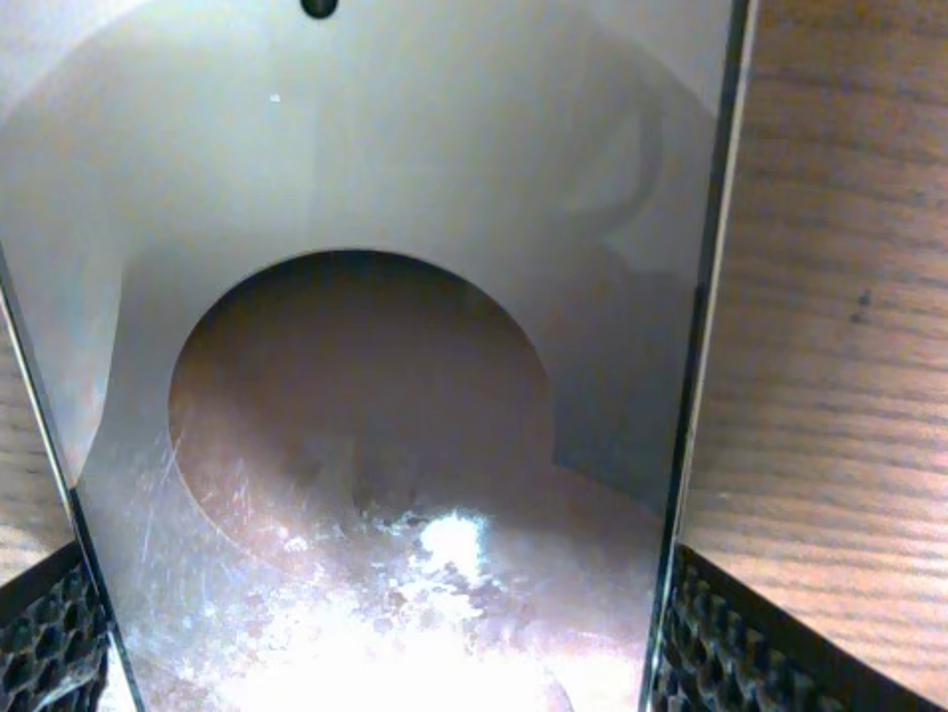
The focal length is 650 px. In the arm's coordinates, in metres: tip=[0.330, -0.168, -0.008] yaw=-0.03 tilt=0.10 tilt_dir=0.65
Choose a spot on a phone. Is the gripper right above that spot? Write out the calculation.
Phone: at (350, 207)
Where the gripper would land: (374, 583)
Offset right in the picture ≈ -0.003 m
Offset up in the picture ≈ 0.056 m
Picture right, in the arm's axes = (cos(yaw), sin(yaw)) = (cos(-0.03), sin(-0.03)) = (1.000, -0.030)
Picture up, in the arm's axes = (-sin(yaw), cos(yaw)) = (0.030, 1.000)
Move = offset right × picture right + offset up × picture up = -0.003 × (1.000, -0.030) + 0.056 × (0.030, 1.000) = (-0.001, 0.056) m
Goal = tip + move = (0.330, -0.168) + (-0.001, 0.056) = (0.329, -0.112) m
Length of the move = √((-0.001)² + 0.056²) = 0.056 m
Lined up (within 0.02 m)? 0.056 ≥ 0.02, so no
